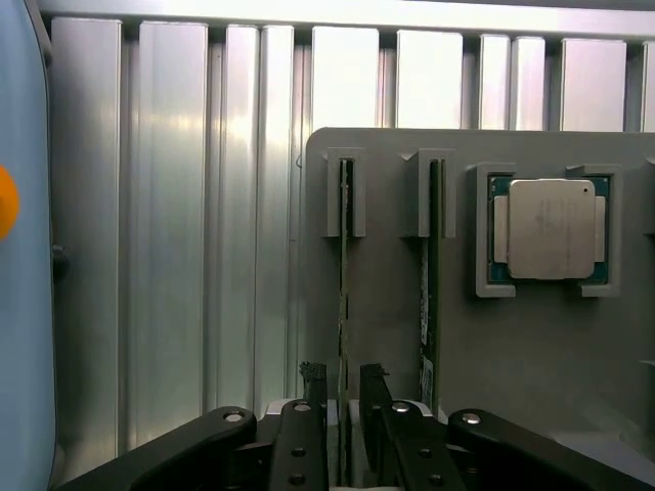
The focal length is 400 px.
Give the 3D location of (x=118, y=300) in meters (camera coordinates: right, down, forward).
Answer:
(-0.097, 0.023, 0.187)

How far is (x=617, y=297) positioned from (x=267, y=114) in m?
0.18

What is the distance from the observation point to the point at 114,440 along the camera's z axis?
189mm

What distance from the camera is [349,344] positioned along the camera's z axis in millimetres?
183

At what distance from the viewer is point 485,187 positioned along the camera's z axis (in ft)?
0.57

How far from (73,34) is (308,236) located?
0.14 meters

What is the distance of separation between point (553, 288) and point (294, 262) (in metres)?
0.12

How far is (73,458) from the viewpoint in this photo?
0.615ft

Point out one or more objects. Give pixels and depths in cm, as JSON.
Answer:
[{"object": "grey holder", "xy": [389, 306], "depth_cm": 18.3}, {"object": "square silver processor", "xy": [551, 226], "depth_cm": 17.1}, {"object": "ram", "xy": [346, 265], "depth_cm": 16.5}]

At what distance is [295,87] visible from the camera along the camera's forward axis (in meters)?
0.19

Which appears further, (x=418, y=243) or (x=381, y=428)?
(x=418, y=243)

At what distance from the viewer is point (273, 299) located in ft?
0.63

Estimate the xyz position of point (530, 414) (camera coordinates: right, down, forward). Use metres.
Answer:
(0.096, 0.077, 0.187)

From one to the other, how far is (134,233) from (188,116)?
0.06 metres

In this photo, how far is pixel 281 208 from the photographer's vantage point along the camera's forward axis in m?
0.19

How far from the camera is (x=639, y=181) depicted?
0.611ft

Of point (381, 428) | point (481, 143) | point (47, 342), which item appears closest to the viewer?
point (381, 428)

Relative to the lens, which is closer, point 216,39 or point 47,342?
point 47,342
